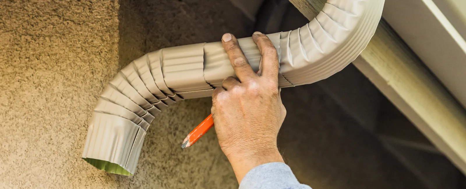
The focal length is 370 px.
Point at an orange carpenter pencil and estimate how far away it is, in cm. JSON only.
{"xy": [198, 131], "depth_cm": 46.1}
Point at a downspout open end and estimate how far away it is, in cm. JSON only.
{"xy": [108, 166], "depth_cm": 54.2}
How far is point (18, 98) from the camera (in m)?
0.588
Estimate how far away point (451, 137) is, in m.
0.529
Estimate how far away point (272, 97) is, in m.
0.443
